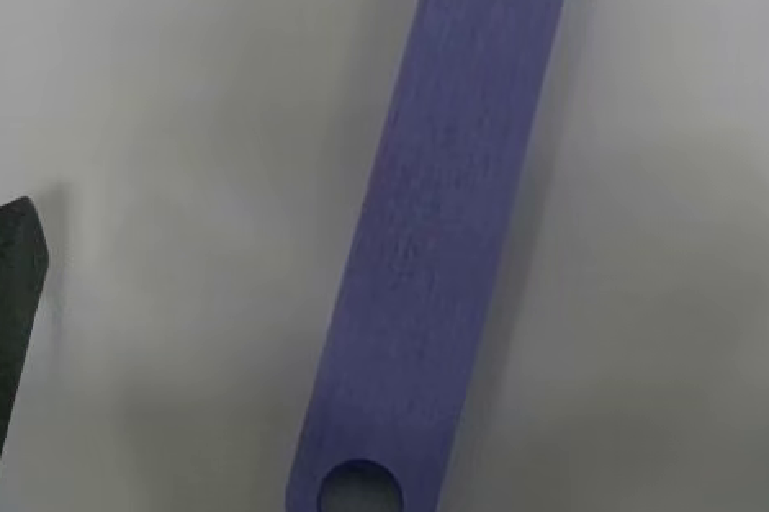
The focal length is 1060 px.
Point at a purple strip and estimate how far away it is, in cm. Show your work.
Position in the image: (431, 233)
Opposite edges: (361, 215), (505, 254)
Size in pixels = sqrt((505 - 361)^2 + (254 - 215)^2) = 149 px
Real size: about 1.8 cm
Depth = focal length * real size / size in pixels = 1060 * 1.8 / 149 = 12.8 cm
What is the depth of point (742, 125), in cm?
13.9
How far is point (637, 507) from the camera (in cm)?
13.0
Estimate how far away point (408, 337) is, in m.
0.13
